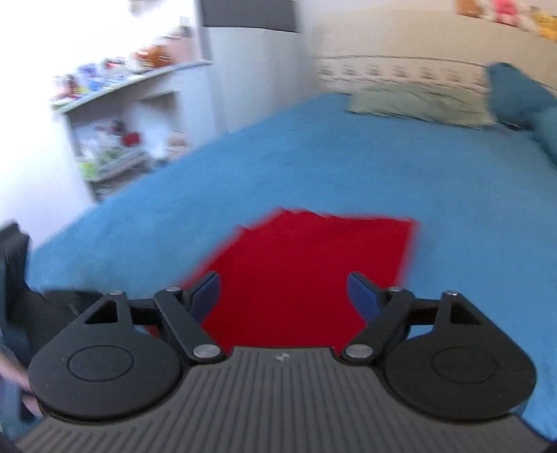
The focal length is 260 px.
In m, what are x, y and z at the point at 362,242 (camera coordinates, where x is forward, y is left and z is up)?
(0.328, -0.105, -0.027)

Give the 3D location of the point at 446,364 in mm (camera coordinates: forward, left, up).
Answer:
(46, -40, -35)

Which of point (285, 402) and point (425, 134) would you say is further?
point (425, 134)

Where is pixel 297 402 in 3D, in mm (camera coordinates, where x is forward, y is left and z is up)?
(43, -3, -37)

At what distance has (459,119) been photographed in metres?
0.781

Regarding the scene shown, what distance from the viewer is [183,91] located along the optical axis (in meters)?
0.828

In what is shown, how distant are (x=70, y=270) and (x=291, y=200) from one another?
1.373ft

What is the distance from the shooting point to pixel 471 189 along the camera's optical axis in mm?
421

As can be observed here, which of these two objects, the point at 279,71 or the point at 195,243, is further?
the point at 279,71

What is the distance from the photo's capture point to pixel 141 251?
1.188ft

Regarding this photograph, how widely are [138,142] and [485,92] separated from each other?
5.709ft

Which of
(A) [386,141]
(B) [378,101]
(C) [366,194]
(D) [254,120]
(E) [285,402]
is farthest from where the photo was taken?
(D) [254,120]

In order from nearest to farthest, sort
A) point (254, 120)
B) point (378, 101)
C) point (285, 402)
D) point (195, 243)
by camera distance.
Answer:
1. point (285, 402)
2. point (195, 243)
3. point (378, 101)
4. point (254, 120)

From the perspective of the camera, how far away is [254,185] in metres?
0.519

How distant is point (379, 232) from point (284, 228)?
0.138 meters

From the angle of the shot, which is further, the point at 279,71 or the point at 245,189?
the point at 279,71

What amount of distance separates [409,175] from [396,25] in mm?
1165

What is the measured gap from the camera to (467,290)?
0.231 metres

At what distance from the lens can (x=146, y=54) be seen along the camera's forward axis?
84.3 cm

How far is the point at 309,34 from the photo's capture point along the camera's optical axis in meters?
1.359

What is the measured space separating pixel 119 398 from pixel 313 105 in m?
1.356

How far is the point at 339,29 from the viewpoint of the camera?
3.970 ft

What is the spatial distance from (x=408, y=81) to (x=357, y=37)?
40.2cm
